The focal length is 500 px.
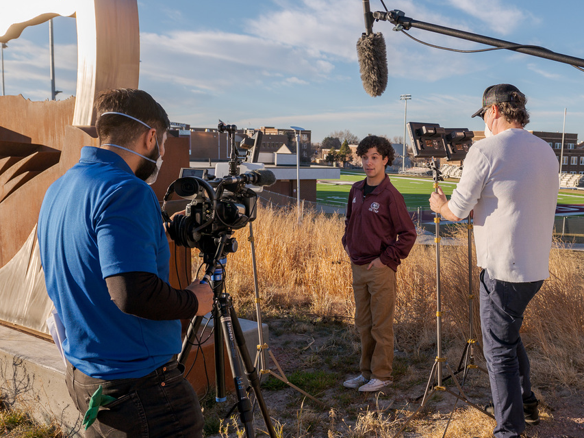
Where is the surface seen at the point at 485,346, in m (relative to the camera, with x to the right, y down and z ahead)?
(1.10, 0.73, 2.85)

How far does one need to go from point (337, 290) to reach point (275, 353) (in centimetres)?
204

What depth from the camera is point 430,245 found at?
8.95 m

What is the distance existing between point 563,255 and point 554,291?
2027 mm

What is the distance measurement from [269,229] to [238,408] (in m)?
6.02

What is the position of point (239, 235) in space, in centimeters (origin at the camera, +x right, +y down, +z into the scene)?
(-92, 28, 860)

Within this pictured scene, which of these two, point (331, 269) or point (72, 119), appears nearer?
point (72, 119)

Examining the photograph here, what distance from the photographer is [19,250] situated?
164 inches

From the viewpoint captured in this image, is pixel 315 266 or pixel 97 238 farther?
pixel 315 266

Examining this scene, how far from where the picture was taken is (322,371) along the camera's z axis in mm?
4433

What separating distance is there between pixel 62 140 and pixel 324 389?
3.04 m

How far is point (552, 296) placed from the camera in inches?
196

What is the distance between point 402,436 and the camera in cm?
328

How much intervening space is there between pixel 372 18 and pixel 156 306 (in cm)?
324

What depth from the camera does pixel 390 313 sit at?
4000mm

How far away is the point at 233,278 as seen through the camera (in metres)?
7.06

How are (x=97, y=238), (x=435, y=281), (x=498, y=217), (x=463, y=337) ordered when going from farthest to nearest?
1. (x=435, y=281)
2. (x=463, y=337)
3. (x=498, y=217)
4. (x=97, y=238)

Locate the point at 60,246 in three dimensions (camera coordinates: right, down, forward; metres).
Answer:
(-0.73, 0.09, 1.57)

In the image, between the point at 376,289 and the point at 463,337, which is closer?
the point at 376,289

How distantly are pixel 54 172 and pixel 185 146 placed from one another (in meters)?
1.05

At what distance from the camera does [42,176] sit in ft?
12.9

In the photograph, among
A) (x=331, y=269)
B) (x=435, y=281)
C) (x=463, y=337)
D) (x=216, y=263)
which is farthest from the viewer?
(x=331, y=269)

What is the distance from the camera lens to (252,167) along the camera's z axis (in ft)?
9.34
